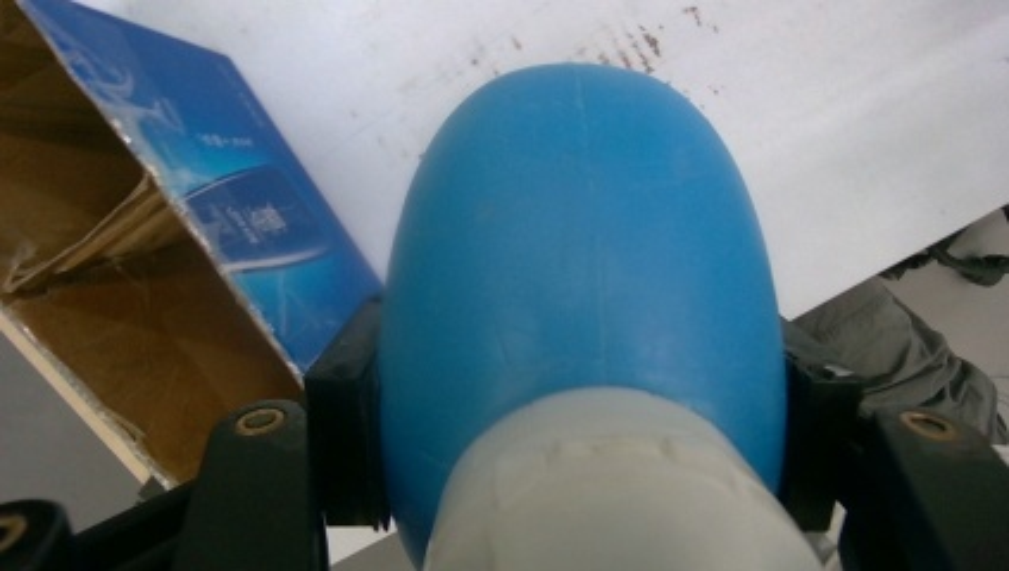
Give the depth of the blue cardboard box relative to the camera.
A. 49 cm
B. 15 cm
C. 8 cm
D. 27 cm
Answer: D.
